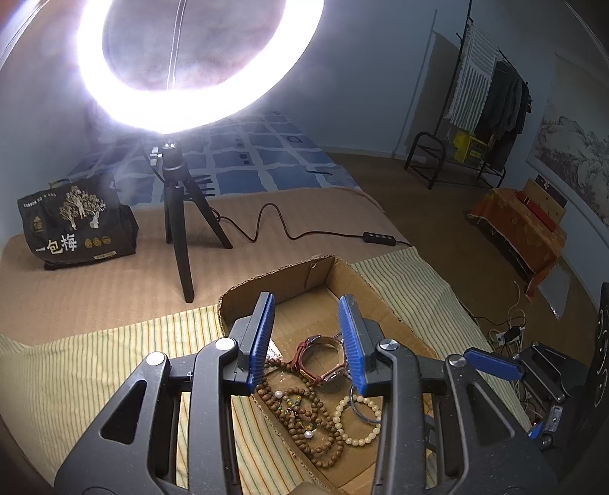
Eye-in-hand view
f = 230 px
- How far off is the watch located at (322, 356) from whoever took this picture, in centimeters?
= 25.2
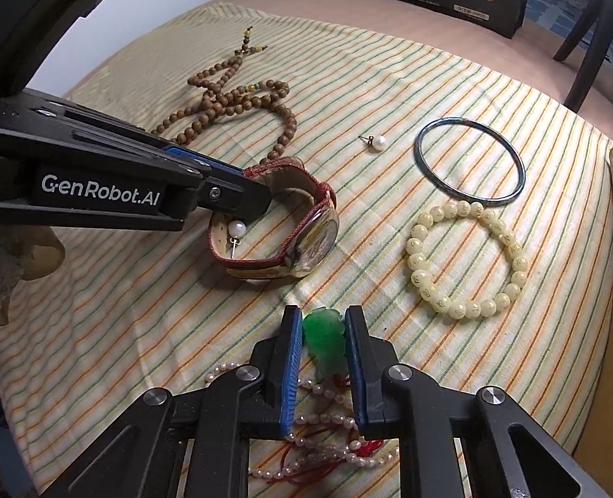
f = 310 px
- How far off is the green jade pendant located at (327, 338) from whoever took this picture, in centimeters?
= 11.4
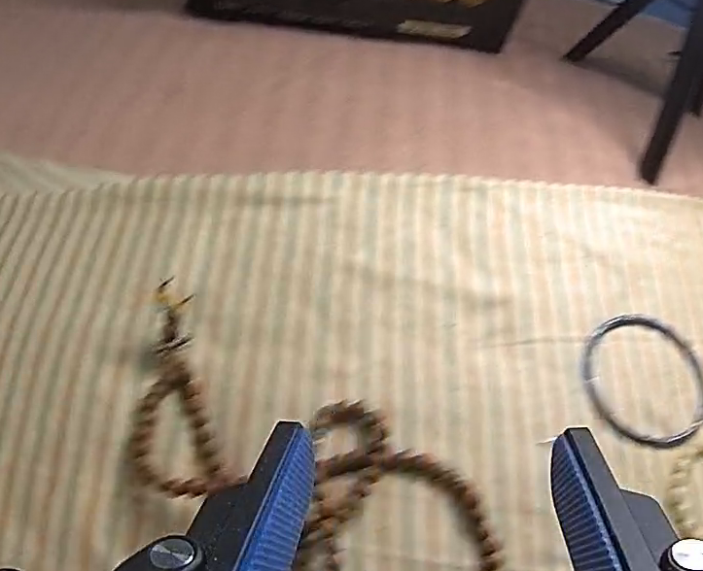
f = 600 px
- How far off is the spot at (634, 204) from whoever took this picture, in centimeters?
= 31.8
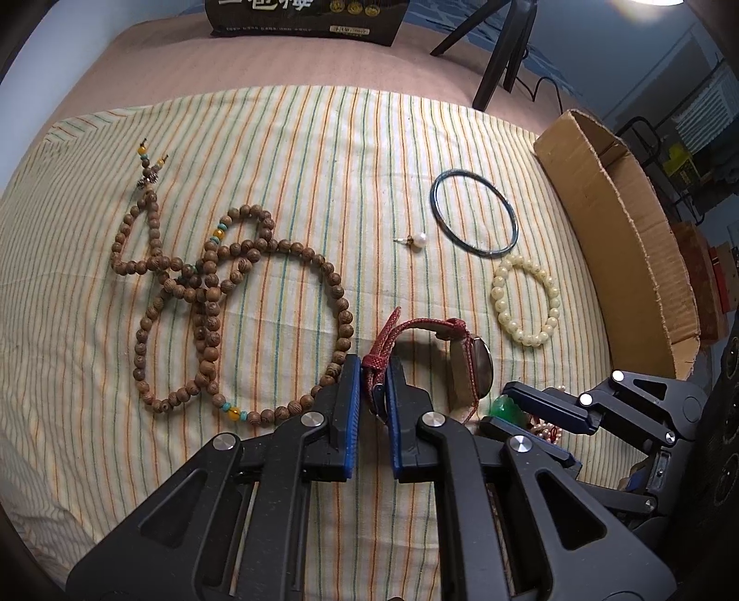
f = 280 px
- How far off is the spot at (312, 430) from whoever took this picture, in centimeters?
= 7.4
